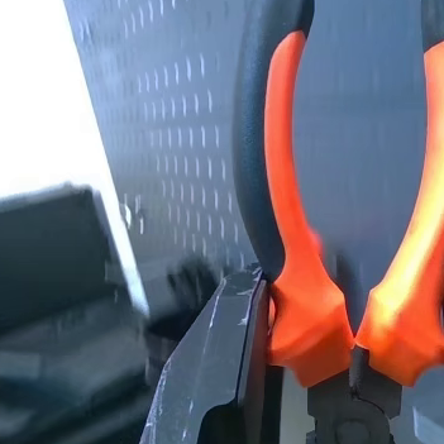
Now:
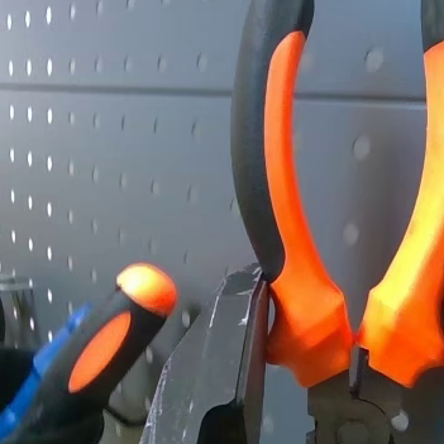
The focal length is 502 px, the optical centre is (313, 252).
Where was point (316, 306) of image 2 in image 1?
moved
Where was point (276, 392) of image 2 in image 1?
hidden
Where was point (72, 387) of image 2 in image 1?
hidden
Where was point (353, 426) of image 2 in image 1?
moved
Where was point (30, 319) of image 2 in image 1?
hidden
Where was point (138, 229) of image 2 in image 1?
hidden
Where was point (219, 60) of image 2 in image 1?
[321, 97]
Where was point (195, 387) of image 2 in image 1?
on the gripper
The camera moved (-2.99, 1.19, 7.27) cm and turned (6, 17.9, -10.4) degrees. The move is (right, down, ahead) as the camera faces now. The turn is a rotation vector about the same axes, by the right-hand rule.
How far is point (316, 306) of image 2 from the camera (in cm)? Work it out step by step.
Same point in image 1: it moved, so can't triangulate
Depth ~ 12.5 cm
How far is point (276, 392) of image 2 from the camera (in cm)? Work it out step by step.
Same point in image 1: hidden, so can't triangulate
Depth ~ 17.5 cm
